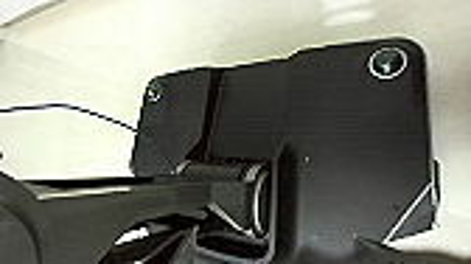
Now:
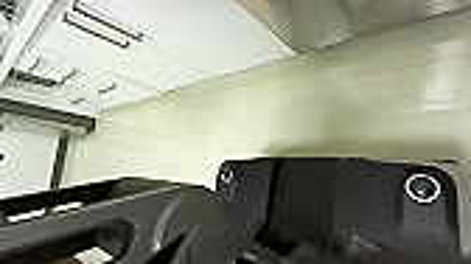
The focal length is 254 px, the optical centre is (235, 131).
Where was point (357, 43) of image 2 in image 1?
out of view
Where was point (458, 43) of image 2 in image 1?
out of view
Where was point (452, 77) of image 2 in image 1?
out of view
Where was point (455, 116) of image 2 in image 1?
[405, 21]
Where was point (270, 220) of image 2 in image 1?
[209, 137]
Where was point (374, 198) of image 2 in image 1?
[332, 85]
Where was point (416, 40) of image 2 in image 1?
out of view
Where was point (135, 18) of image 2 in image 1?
out of view
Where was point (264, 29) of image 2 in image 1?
out of view
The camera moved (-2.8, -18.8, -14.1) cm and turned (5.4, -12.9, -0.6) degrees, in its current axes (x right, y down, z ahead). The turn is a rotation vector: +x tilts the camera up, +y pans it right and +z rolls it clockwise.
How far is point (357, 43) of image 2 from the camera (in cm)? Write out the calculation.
Match in image 1: out of view, so can't triangulate
Depth by eye ≈ 93.2 cm
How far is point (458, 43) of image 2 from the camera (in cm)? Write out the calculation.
Match in image 1: out of view, so can't triangulate
Depth by eye ≈ 74.4 cm
